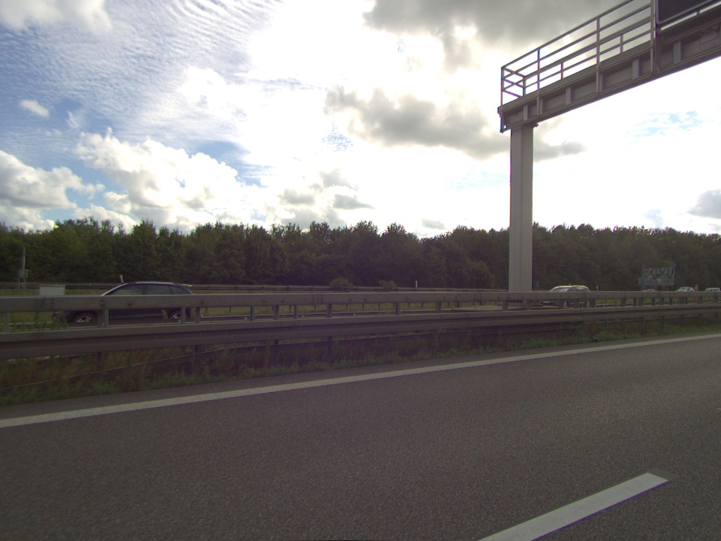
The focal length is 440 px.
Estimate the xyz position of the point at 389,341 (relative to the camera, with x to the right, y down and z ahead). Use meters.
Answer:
(0.59, 1.39, 9.03)

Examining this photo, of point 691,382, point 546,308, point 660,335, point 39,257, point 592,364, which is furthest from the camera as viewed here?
point 39,257

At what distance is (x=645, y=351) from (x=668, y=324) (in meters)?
6.95

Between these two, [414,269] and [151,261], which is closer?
[151,261]

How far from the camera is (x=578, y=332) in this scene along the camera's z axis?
11357 millimetres

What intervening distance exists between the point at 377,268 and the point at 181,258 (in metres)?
25.1

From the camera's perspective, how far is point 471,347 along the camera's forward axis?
923 centimetres

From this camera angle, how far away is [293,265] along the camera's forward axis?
2293 inches

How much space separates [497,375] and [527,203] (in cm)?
673

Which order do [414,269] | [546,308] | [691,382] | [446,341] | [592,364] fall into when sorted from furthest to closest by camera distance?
[414,269] > [546,308] > [446,341] > [592,364] > [691,382]

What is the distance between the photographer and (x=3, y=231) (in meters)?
46.0

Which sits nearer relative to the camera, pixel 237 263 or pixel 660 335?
pixel 660 335

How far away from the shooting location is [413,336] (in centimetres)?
913

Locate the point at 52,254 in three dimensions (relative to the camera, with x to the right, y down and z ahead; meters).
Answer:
(-33.34, -1.65, 46.88)

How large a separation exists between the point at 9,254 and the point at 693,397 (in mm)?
54397

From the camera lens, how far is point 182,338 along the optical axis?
249 inches

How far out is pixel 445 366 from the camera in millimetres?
7301

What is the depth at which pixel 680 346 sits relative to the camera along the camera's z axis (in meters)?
10.0

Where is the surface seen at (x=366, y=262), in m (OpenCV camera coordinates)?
(0.81, -1.04, 61.01)

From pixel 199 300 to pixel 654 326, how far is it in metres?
13.2

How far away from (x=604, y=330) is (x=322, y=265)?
48.7 metres

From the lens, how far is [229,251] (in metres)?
50.7

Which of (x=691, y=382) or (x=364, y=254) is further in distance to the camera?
(x=364, y=254)
